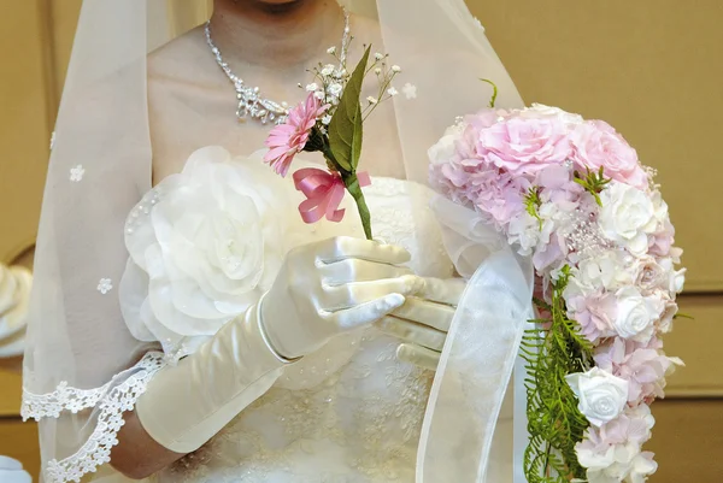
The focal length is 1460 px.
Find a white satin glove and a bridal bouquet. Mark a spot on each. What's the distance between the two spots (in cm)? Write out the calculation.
White satin glove: at (274, 336), depth ≈ 123.6 cm
Bridal bouquet: at (577, 278), depth ≈ 117.2 cm
Offset across the image ≈ 25.3 cm
Depth offset = 123.6 - 117.2 = 6.4 cm
Distance = sqrt(offset across the image^2 + depth offset^2) = sqrt(25.3^2 + 6.4^2) = 26.1 cm
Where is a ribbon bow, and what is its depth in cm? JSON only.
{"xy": [323, 193], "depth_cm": 118.0}
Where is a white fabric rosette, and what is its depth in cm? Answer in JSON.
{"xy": [201, 248], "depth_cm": 130.0}
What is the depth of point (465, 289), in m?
1.231
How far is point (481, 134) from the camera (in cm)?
122.3
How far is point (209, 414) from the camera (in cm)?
127.9
